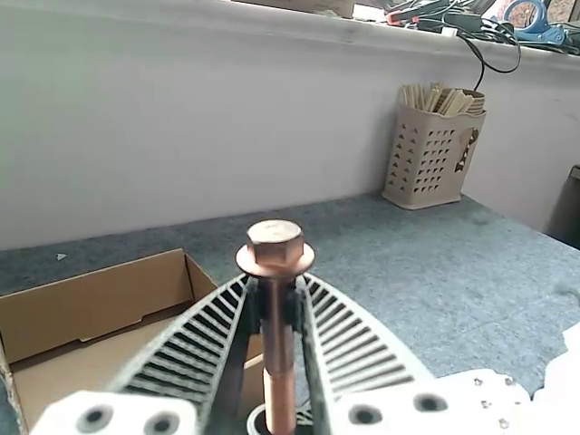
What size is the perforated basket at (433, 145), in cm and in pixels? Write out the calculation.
Physical size ≈ 15.5 cm
Opposite edges: (421, 208), (441, 116)
Apparent size = √((441 - 421)² + (208 - 116)²) = 94 px
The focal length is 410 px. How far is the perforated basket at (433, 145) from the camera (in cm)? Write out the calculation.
Depth = focal length × physical size / apparent size = 410 × 15.5 / 94 = 67.6 cm
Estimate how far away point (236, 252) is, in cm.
49.3
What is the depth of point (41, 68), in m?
0.39
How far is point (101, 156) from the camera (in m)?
0.46
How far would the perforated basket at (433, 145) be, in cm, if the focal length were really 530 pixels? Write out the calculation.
Depth = focal length × physical size / apparent size = 530 × 15.5 / 94 = 87.4 cm
